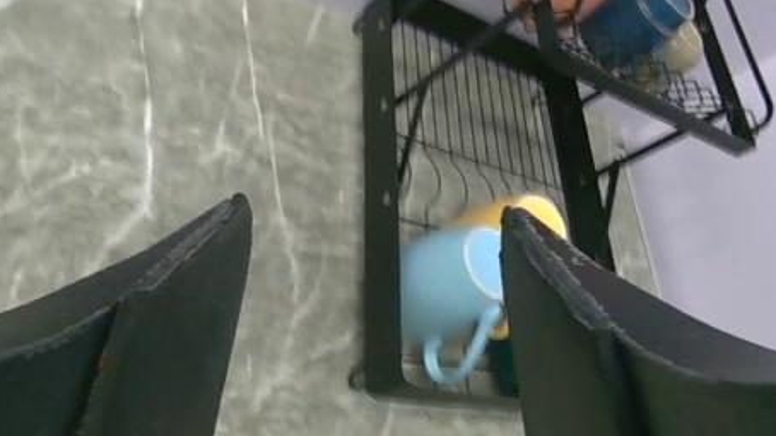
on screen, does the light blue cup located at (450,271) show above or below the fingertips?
below
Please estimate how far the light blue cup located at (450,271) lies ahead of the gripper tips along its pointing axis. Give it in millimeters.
161
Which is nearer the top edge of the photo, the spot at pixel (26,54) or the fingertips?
the spot at pixel (26,54)
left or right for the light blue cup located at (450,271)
right
